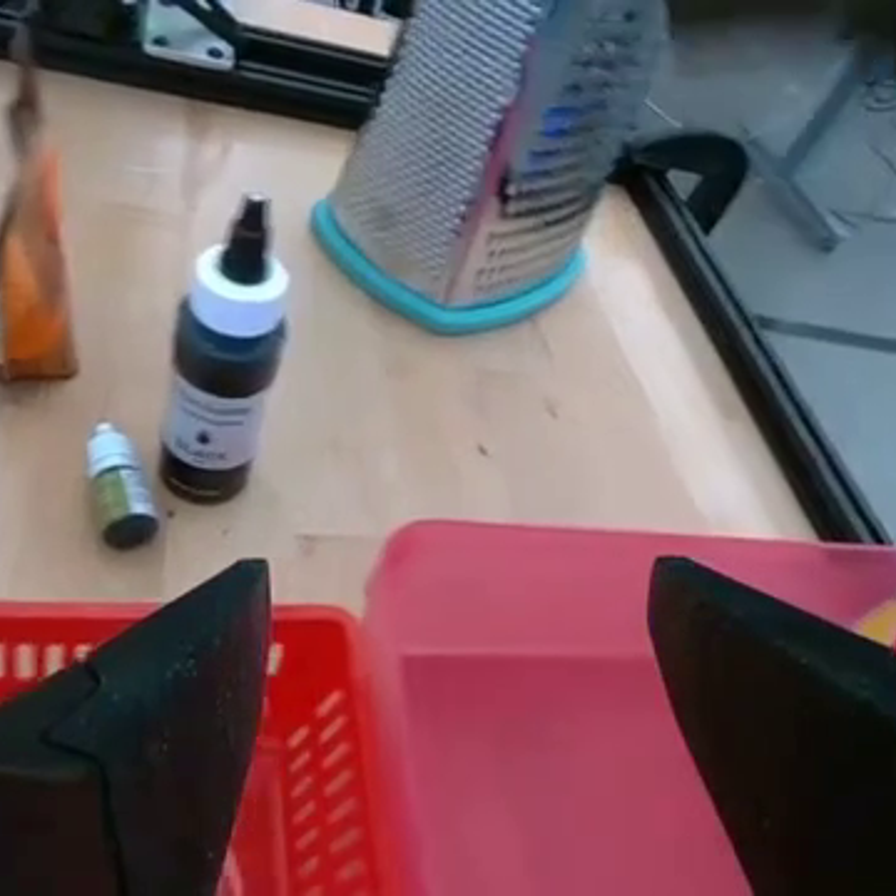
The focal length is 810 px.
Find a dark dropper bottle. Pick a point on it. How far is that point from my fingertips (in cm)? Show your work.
Where the fingertips would meet: pixel (456, 591), depth ≈ 10.9 cm
Dark dropper bottle: pixel (222, 367), depth ≈ 24.8 cm
Forward = object depth - fingertip depth = 24.8 - 10.9 = 13.9 cm
Right of the fingertips ≈ -5.8 cm
Down from the fingertips ≈ -4.5 cm
Total distance = √(forward² + right² + down²) = √(13.9² + (-5.8)² + (-4.5)²) = 15.7 cm
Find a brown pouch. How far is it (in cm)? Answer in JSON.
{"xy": [21, 282], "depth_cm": 26.6}
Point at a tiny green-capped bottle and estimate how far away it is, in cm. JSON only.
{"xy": [113, 486], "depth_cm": 27.1}
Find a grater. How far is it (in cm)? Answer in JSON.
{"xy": [489, 153], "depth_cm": 34.9}
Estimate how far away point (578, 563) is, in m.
0.257
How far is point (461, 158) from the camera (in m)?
0.354
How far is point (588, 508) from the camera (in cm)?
35.2
